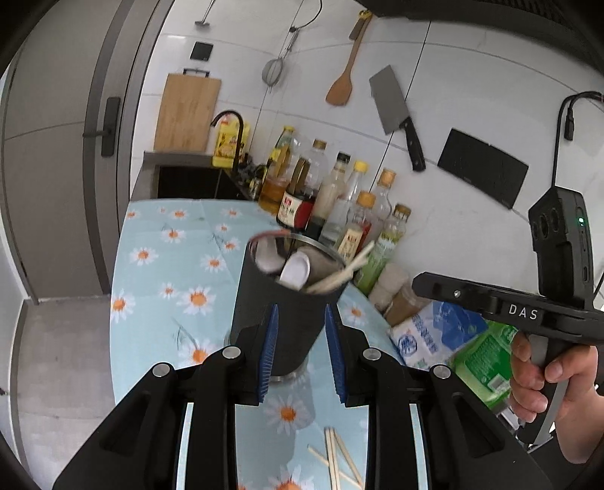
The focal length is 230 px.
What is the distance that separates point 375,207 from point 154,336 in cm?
45.1

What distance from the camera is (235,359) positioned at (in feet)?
0.24

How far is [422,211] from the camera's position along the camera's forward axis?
0.42 metres

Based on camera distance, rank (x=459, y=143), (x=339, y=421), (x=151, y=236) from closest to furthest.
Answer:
1. (x=339, y=421)
2. (x=459, y=143)
3. (x=151, y=236)

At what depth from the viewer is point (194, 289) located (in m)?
0.36

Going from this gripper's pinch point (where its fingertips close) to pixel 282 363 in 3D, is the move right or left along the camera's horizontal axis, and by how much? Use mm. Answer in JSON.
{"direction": "left", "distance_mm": 25}

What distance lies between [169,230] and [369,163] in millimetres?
498

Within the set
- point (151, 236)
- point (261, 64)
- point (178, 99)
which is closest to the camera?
point (151, 236)

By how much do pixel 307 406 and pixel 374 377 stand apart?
0.779 ft

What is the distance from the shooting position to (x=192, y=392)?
0.201 feet

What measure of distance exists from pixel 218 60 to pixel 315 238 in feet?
3.02

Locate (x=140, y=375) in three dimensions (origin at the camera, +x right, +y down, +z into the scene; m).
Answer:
(-0.197, 0.150, 0.201)

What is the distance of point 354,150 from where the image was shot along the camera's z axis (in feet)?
1.83

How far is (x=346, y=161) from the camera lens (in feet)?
1.72

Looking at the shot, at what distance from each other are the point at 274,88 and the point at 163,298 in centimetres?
100.5

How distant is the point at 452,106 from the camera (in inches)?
12.80

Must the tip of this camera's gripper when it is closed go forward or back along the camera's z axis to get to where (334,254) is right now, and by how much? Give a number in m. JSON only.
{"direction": "forward", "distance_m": 0.131}

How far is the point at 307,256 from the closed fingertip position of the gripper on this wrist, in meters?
0.15

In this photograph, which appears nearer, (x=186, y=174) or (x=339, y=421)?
(x=339, y=421)

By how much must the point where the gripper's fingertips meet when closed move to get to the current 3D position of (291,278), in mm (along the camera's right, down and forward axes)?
(-13, -3, 149)

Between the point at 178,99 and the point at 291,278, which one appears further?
the point at 178,99

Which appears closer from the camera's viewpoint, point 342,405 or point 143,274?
point 342,405

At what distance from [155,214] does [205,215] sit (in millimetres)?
136

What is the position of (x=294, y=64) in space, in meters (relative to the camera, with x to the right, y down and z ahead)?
(-0.038, -0.789, 0.744)

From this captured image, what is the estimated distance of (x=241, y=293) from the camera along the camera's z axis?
0.22m

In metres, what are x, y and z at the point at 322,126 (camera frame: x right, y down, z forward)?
(0.060, -0.389, 0.646)

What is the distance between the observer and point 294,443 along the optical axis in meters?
0.20
